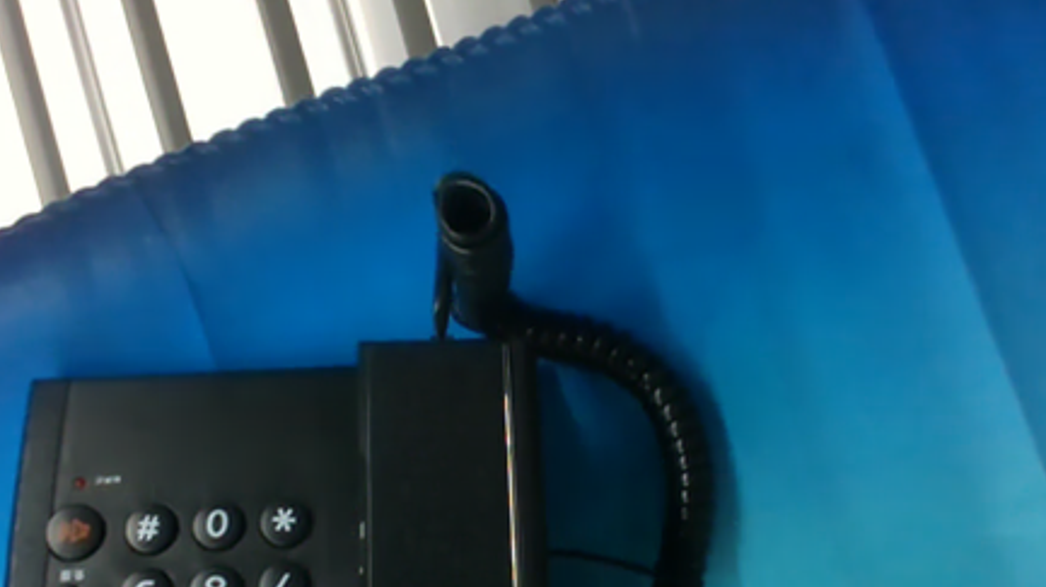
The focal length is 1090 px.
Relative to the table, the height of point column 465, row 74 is 0 mm.
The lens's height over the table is 319 mm.
